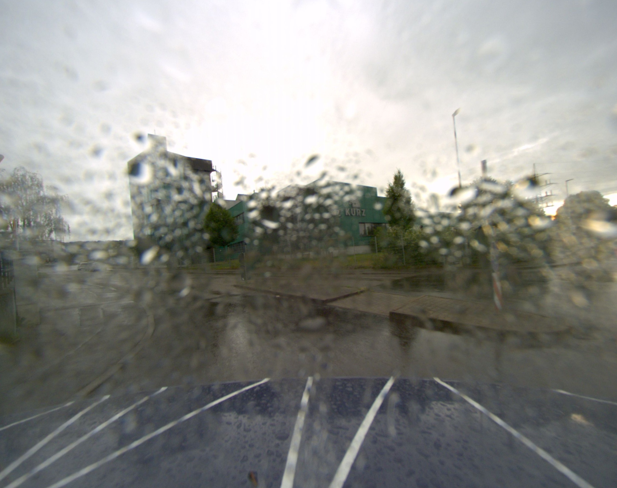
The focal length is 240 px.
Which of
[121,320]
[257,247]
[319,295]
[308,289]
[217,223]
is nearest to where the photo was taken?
[121,320]

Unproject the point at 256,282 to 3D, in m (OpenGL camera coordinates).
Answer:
(-2.82, -2.11, -13.32)

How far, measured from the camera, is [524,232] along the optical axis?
767 inches

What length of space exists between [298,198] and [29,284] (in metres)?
25.8

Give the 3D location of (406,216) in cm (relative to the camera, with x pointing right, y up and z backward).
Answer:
(739, 206, -1845)

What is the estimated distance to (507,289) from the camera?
16.9 metres

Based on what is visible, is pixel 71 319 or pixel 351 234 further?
pixel 351 234

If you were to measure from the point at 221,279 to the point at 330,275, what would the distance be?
7023 mm

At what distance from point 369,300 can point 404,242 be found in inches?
395

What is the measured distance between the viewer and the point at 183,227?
48.5m

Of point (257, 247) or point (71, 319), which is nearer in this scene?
point (71, 319)

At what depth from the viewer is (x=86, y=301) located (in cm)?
891

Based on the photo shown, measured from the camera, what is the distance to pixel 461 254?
51.6 ft

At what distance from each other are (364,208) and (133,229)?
1840 inches

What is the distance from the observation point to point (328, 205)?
19560 millimetres

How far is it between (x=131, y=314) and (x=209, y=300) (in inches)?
103

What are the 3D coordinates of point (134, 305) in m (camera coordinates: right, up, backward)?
(-5.47, -1.94, -7.70)

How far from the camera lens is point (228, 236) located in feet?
99.4

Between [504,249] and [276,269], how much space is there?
16865 mm

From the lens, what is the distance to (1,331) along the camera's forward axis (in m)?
4.19

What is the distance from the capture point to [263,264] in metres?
20.9

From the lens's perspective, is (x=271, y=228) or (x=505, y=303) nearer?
(x=505, y=303)

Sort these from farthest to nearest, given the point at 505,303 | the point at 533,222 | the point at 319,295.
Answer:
the point at 533,222, the point at 319,295, the point at 505,303
